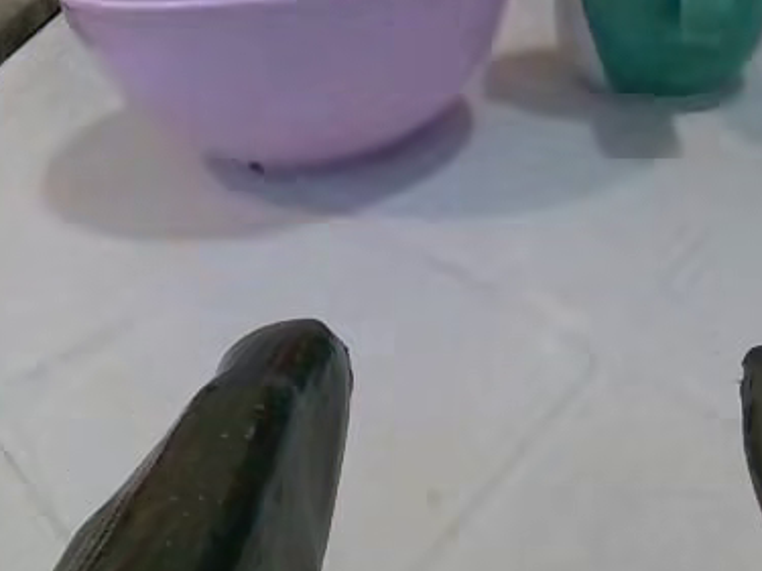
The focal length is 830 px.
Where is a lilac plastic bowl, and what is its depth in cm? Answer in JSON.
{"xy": [289, 35], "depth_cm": 20.9}
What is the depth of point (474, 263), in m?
0.222
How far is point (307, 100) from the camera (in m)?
0.228
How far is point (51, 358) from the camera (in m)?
0.198
